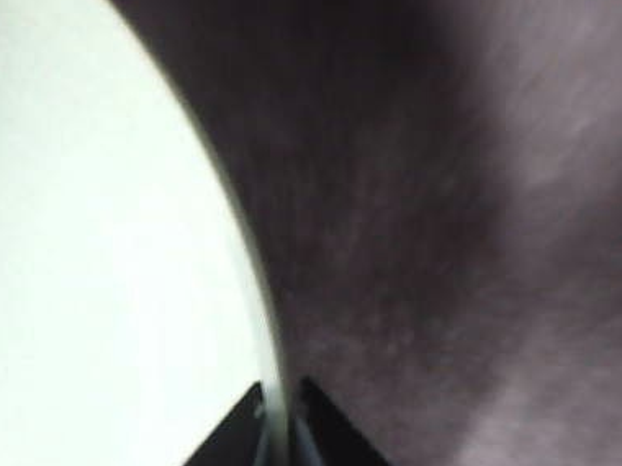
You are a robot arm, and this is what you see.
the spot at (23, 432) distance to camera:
18 cm
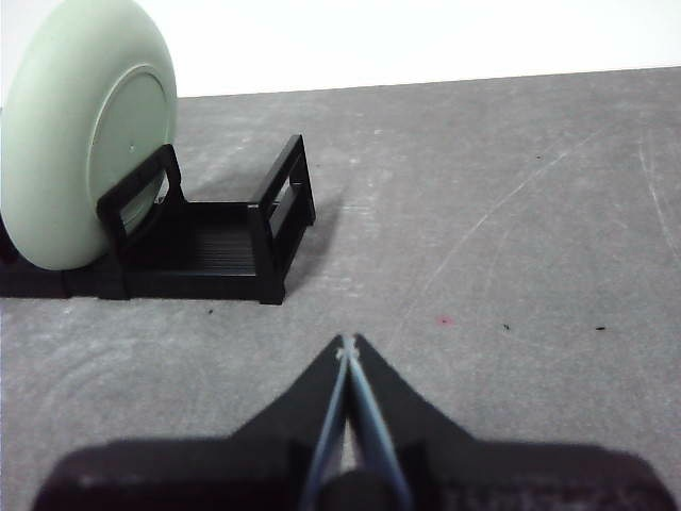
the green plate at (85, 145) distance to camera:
28 cm
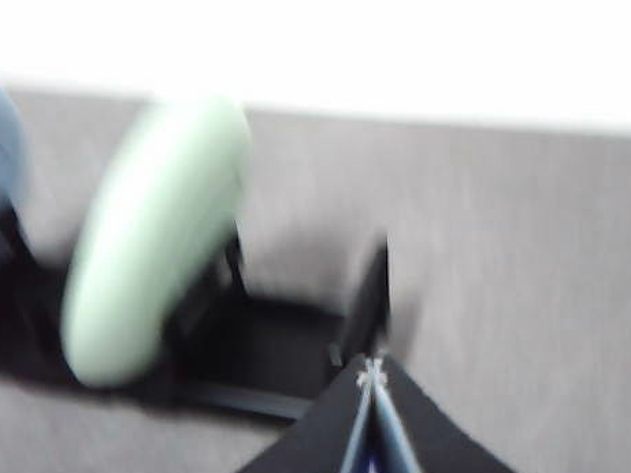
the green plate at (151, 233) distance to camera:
32 cm
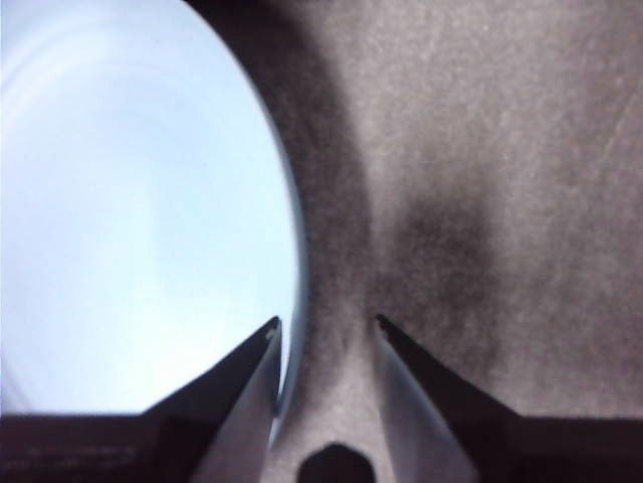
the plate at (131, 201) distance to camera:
18 cm
